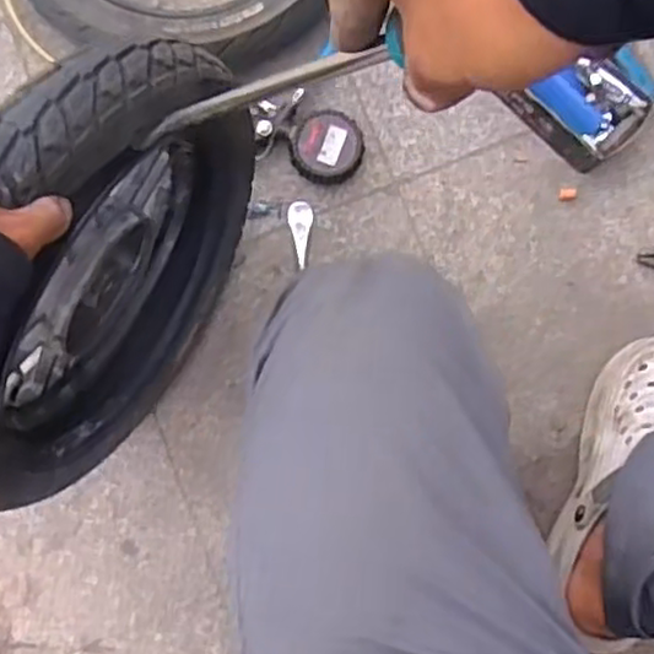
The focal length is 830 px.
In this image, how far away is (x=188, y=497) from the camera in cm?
78.4

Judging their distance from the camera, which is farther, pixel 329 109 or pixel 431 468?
pixel 329 109

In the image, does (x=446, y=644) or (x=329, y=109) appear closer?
(x=446, y=644)

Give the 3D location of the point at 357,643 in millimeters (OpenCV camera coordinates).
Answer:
(16, 170, 450)

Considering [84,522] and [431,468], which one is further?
[84,522]

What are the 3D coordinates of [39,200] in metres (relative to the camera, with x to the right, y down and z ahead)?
(-0.161, -0.071, 0.460)

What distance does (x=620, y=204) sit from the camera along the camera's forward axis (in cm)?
83.0

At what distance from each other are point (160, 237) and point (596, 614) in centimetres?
49.3

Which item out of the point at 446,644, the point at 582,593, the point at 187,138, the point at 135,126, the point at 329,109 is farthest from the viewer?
the point at 329,109

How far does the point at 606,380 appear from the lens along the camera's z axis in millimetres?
782

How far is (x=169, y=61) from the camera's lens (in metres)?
0.53

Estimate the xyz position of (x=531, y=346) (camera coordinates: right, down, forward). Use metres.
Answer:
(0.198, 0.019, 0.811)

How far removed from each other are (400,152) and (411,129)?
0.087ft

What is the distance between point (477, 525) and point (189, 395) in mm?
383

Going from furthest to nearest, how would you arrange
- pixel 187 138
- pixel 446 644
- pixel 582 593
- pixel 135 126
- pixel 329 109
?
1. pixel 329 109
2. pixel 582 593
3. pixel 187 138
4. pixel 135 126
5. pixel 446 644

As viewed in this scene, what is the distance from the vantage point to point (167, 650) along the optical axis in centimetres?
76.7

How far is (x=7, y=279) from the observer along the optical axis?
43.2 centimetres

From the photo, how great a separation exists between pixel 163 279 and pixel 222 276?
2.20 inches

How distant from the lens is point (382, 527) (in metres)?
0.47

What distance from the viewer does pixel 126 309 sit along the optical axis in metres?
0.73

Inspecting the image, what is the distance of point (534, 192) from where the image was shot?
32.48 inches

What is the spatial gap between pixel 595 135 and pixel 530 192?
0.264ft

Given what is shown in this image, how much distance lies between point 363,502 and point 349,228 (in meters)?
0.39
